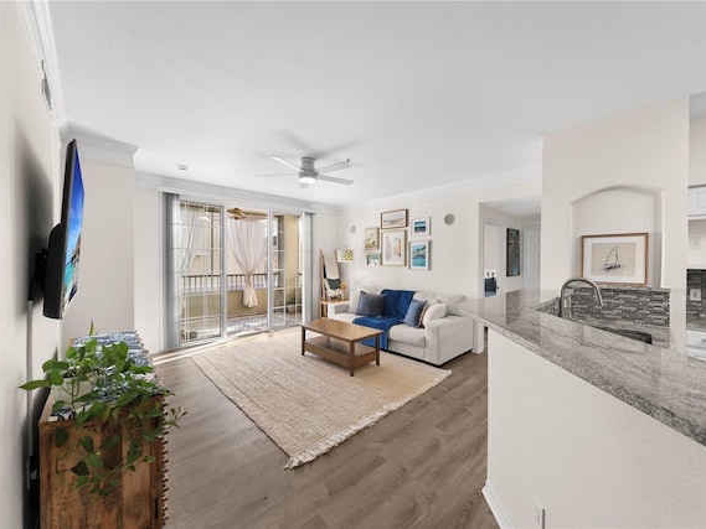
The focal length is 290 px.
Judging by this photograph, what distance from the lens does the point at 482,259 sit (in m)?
4.20

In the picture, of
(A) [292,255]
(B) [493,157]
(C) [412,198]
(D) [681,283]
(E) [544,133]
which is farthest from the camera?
(A) [292,255]

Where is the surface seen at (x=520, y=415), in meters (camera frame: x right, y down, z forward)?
(0.74, 0.66, 1.26)

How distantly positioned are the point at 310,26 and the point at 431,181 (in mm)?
3130

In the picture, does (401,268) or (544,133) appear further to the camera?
(401,268)

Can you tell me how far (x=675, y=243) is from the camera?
205 cm

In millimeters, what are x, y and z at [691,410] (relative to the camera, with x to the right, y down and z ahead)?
(526, 227, 437)

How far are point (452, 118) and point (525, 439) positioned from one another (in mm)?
2258

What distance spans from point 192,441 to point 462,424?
207 cm

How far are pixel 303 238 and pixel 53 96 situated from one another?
13.3 feet

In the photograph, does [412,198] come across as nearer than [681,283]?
No

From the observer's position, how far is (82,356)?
1321 millimetres

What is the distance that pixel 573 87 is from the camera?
6.24 ft

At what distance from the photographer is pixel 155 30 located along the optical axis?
152cm

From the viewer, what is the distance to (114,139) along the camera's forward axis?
2872mm

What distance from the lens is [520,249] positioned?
589cm

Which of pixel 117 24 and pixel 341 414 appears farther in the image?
pixel 341 414

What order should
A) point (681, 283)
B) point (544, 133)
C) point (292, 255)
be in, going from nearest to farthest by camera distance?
point (681, 283), point (544, 133), point (292, 255)

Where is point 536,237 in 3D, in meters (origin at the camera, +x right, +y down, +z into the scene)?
(3.85, -0.57, 6.02)

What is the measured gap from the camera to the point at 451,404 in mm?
2670

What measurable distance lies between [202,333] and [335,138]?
12.4 ft

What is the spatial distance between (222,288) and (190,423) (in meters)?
2.63

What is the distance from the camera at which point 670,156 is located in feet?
6.65
